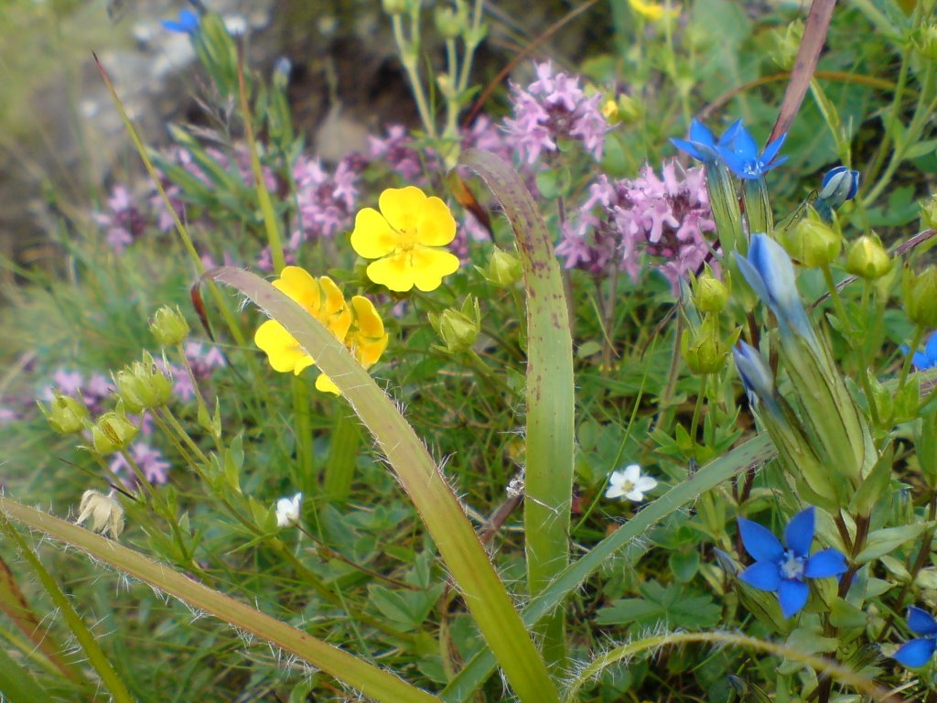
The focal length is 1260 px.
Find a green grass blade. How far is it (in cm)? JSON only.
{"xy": [540, 389], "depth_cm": 21.3}
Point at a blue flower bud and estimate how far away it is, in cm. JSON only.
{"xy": [776, 284], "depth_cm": 17.0}
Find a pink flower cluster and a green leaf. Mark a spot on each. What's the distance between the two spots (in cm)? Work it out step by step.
Pink flower cluster: pixel (642, 224), depth ≈ 23.4 cm
Green leaf: pixel (662, 609), depth ≈ 21.7 cm
Difference in the image plane ≈ 6.8 cm
Depth difference = 23.4 − 21.7 = 1.7 cm
Distance = √(difference in the image plane² + depth difference²) = √(6.8² + 1.7²) = 7.0 cm
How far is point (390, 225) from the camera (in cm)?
24.3
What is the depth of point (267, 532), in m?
0.22
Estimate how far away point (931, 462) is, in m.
0.19
